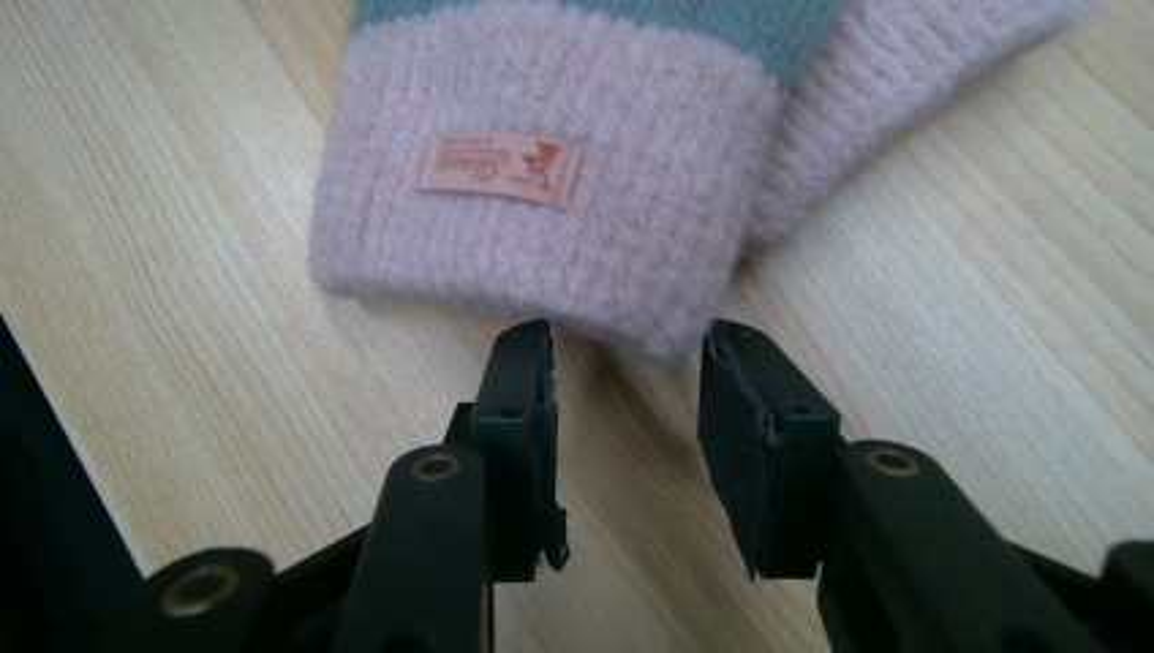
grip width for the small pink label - 1.0 centimetres.
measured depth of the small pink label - 10.1 centimetres.
